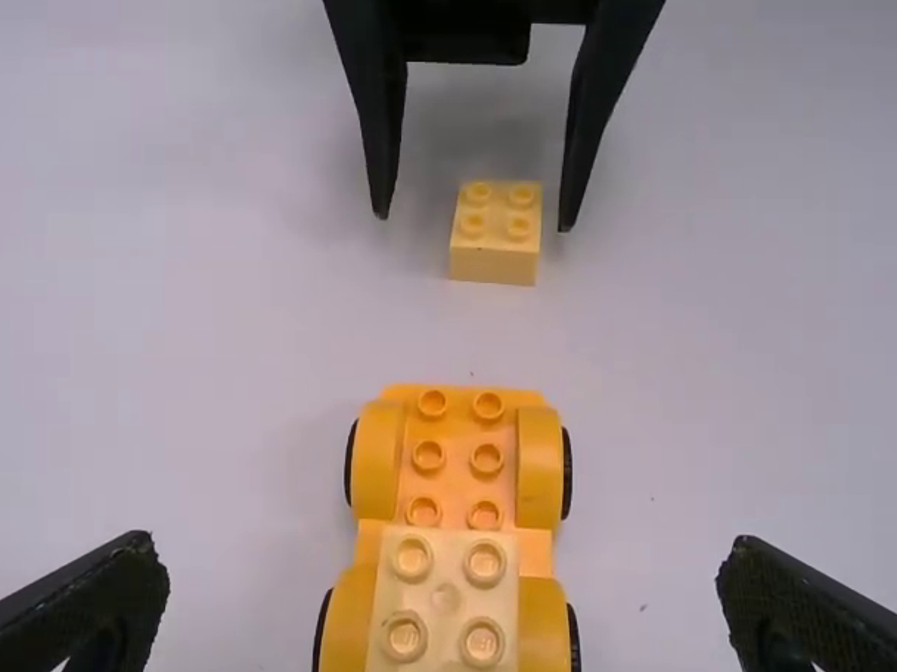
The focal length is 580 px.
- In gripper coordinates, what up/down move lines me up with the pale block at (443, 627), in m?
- The gripper should go 0.031 m down.
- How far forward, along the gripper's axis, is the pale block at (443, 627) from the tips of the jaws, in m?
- I'd say 0.014 m.
